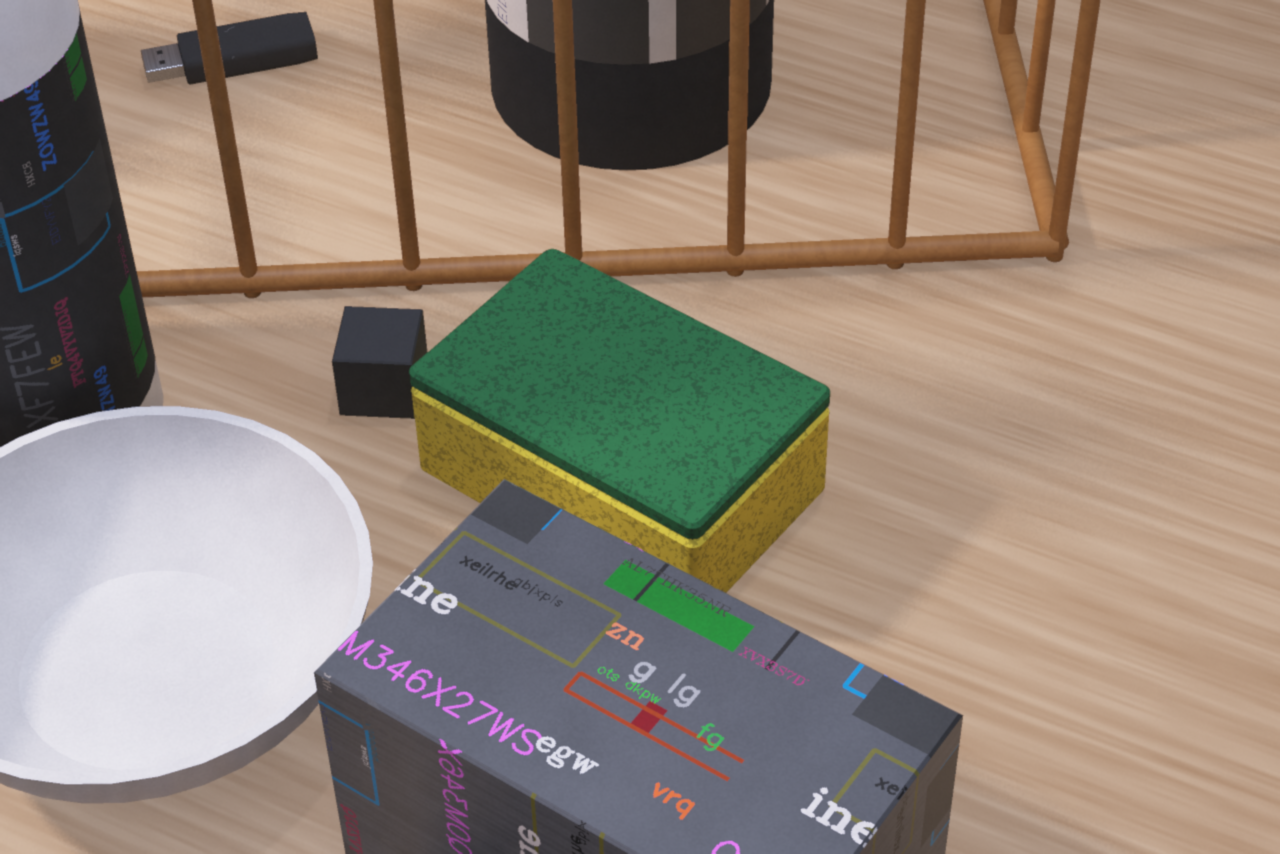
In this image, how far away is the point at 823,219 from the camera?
0.729 metres

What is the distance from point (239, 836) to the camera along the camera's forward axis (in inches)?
22.84

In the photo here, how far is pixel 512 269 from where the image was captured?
705mm

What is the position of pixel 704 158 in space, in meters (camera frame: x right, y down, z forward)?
(0.019, -0.081, 0.749)

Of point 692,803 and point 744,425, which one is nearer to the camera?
point 692,803

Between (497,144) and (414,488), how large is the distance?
0.469ft

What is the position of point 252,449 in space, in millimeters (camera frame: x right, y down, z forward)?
(-98, 6, 625)

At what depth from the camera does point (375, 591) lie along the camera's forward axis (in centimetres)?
63.2

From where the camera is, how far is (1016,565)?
0.635 m

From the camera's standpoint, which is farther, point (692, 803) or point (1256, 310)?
point (1256, 310)

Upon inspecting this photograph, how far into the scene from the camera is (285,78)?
779 millimetres

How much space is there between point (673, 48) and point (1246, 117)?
18.2 cm

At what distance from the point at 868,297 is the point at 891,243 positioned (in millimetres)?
17

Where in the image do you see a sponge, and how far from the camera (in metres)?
(623, 418), 0.620 metres

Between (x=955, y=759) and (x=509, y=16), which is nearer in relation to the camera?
(x=955, y=759)

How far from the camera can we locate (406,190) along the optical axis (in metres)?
0.683

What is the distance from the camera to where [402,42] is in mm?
791

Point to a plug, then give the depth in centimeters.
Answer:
[237, 48], 77.4 centimeters

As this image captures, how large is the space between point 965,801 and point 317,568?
0.169m
